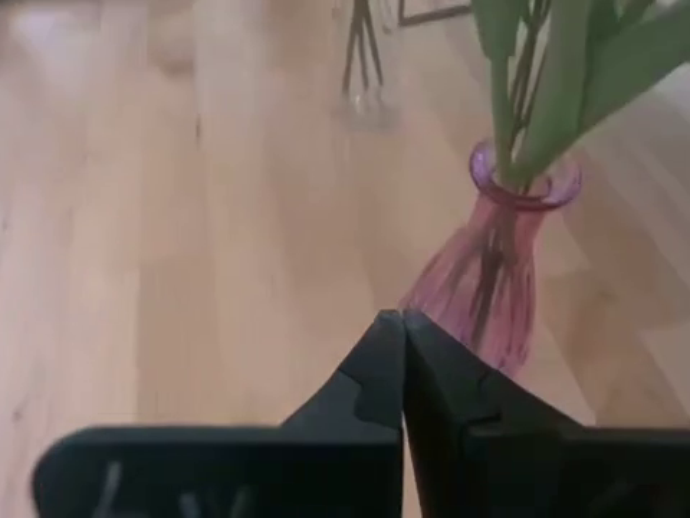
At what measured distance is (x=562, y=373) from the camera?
255 mm

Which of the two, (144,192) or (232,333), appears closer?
(232,333)

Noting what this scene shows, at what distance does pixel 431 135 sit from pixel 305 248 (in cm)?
14.2

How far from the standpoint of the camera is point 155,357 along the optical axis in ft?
0.876

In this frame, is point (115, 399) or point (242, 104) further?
point (242, 104)

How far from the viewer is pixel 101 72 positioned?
426 mm

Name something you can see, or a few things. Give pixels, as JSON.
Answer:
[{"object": "pink glass vase", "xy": [488, 274]}]

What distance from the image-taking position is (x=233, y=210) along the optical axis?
32.8cm

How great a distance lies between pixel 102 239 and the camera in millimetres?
316

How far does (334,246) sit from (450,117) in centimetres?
15.7

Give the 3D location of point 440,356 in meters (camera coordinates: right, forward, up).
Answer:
(0.016, 0.079, -0.016)

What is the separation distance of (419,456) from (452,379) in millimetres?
19

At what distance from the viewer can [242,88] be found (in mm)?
406

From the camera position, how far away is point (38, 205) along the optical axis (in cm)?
33.6

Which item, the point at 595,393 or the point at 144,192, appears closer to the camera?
the point at 595,393

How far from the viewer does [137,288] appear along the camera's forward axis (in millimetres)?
294

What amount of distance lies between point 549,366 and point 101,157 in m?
0.350

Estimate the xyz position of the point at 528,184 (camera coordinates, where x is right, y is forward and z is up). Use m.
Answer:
(0.059, 0.149, 0.024)
